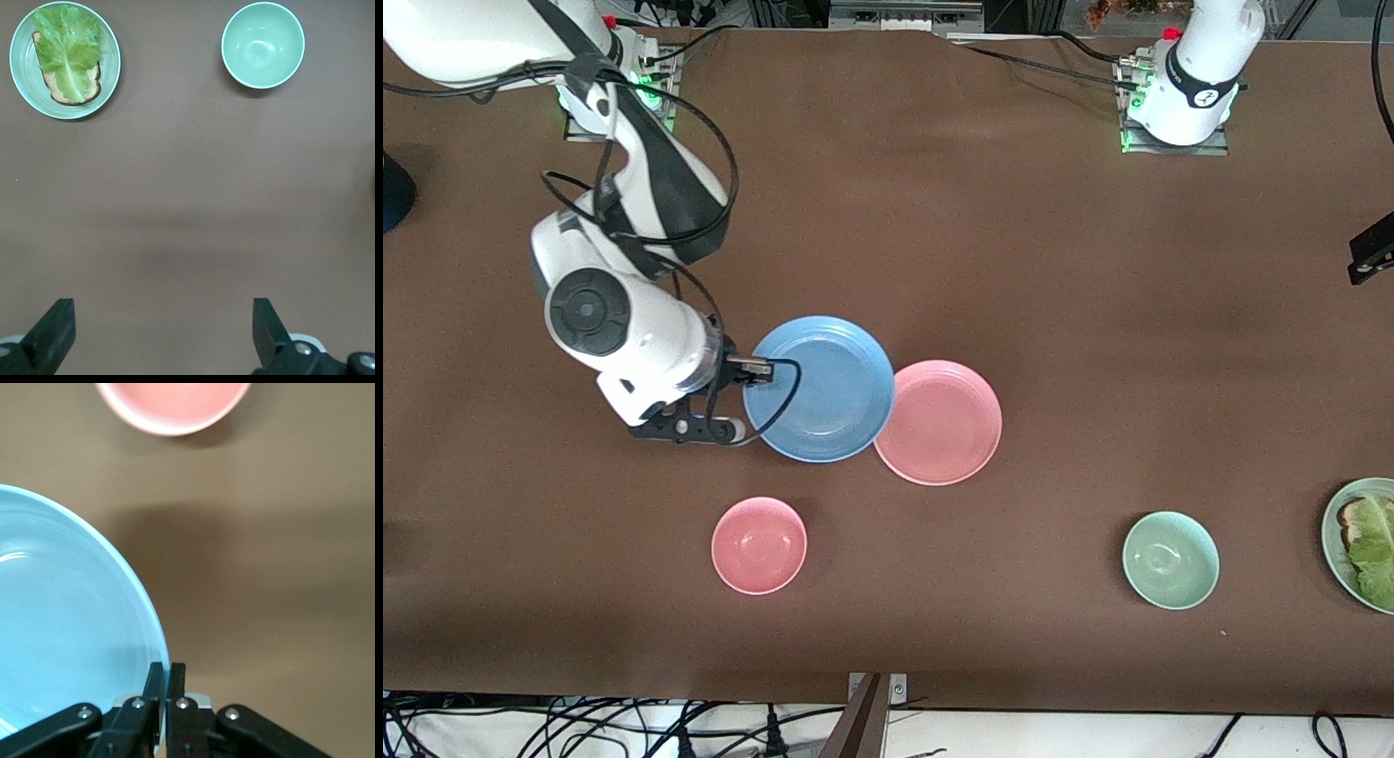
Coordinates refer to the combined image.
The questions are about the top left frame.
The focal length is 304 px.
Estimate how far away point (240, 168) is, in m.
0.57
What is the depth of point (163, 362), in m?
0.63
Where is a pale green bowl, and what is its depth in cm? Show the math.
Pixel: (264, 45)
Edge pixels: (220, 45), (305, 45)
Span in the image = 305 - 220 = 85 px
Physical span: about 13.8 cm
Distance = focal length * physical span / span in the image = 304 * 13.8 / 85 = 49.4 cm
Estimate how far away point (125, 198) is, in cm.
58.3
